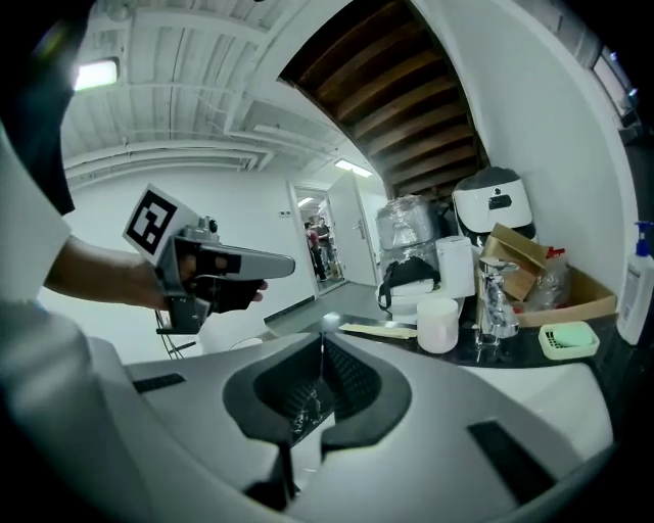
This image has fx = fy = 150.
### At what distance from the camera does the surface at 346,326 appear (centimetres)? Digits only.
44.2

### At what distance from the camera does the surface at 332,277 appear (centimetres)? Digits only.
386.6

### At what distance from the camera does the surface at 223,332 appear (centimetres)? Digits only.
155.2

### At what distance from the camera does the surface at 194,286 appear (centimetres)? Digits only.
14.1

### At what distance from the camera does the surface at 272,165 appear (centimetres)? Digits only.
229.2

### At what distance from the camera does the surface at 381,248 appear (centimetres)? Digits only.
143.2

